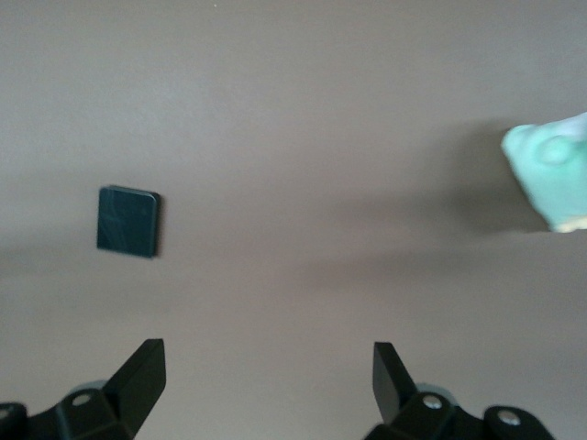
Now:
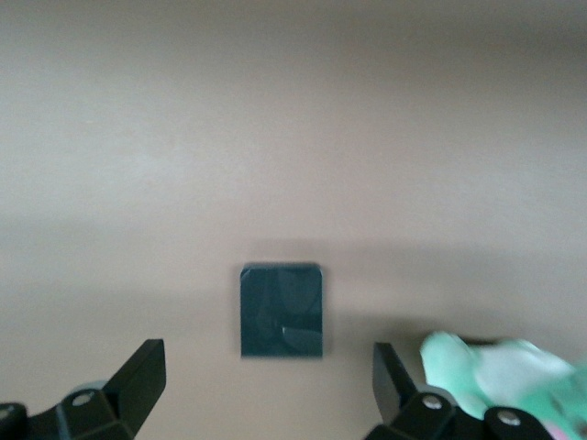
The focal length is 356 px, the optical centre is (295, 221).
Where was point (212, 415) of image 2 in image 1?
[346, 225]
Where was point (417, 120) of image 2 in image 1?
out of view
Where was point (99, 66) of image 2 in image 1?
out of view
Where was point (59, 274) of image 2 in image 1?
[210, 137]
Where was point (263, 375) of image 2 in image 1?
[381, 187]
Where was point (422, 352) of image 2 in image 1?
[506, 144]
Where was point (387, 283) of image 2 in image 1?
[471, 95]
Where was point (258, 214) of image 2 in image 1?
[359, 56]
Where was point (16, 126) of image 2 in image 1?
[154, 22]
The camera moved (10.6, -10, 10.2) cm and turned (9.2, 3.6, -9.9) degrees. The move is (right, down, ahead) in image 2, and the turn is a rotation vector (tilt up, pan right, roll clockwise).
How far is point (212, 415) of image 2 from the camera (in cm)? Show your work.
Same point in image 1: (346, 225)
Lens distortion: small
Corrected for the turn = (346, 225) rotated by (-9.2, -3.6, 9.9) degrees = (318, 289)
Shift in y = 289 - 415 = -126 px
Pixels from centre = 289 - 221 = 68 px
Depth = (focal length · move down - pixels from centre · move ahead) / shift = (356 · (-10) - 68 · 10.2) / (-126) = (-3560 - 693.6) / (-126) = -4253.6 / (-126) = 33.8 cm
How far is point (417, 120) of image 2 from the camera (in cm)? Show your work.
Same point in image 1: out of view, so can't triangulate
Depth by eye ≈ 32.1 cm
